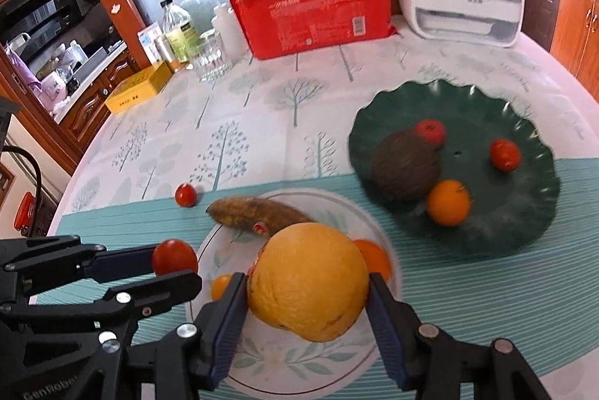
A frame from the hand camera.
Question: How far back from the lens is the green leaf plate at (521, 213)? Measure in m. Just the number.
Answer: 0.196

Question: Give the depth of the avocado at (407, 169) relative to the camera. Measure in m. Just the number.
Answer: 0.203

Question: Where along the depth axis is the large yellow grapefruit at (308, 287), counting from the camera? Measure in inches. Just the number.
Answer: 3.7

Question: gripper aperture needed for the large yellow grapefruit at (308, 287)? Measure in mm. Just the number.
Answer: 48

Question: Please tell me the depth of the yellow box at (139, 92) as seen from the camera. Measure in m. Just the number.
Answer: 0.518

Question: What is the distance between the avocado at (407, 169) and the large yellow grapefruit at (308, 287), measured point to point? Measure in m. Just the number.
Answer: 0.147

